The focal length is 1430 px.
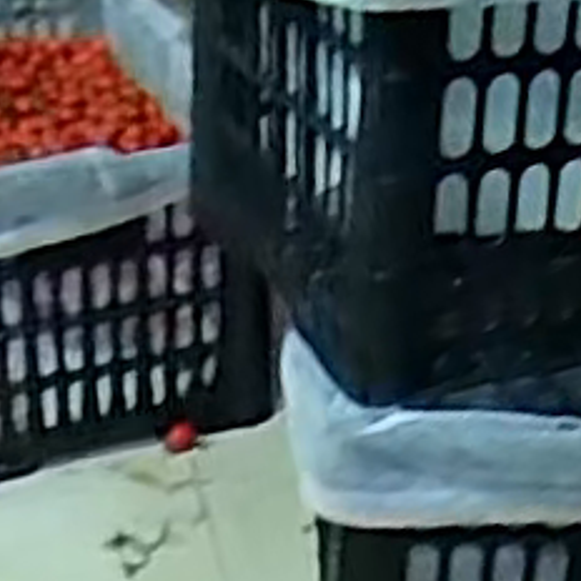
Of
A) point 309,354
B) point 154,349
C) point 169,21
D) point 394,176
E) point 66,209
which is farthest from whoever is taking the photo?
point 169,21

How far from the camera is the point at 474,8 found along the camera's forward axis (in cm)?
72.8

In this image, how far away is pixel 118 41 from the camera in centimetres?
146.5

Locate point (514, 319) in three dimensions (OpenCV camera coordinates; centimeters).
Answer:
(13.6, 1.8, 86.3)

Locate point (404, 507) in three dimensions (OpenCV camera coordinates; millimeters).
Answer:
(66, 125, 826)

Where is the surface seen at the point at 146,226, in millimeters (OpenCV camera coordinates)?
(-115, -51, 1154)

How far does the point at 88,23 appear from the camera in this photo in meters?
1.47

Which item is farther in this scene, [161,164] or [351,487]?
[161,164]

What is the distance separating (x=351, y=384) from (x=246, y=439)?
0.43m

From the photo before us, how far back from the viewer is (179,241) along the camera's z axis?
117.7 cm

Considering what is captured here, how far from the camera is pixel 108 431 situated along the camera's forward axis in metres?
1.24

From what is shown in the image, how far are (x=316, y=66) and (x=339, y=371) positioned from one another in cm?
18.1

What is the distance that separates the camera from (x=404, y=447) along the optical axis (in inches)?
31.92

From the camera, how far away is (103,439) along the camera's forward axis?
1.24m

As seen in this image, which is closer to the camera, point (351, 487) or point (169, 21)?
point (351, 487)

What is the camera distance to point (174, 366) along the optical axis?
1.25m

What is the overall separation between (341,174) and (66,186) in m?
0.34

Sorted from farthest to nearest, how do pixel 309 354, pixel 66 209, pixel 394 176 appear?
1. pixel 66 209
2. pixel 309 354
3. pixel 394 176

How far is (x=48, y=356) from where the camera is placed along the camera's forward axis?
47.08 inches

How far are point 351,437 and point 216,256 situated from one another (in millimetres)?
423

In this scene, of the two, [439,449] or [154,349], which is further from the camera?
[154,349]

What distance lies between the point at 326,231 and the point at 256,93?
12.9 centimetres

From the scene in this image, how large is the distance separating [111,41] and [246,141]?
0.51 metres
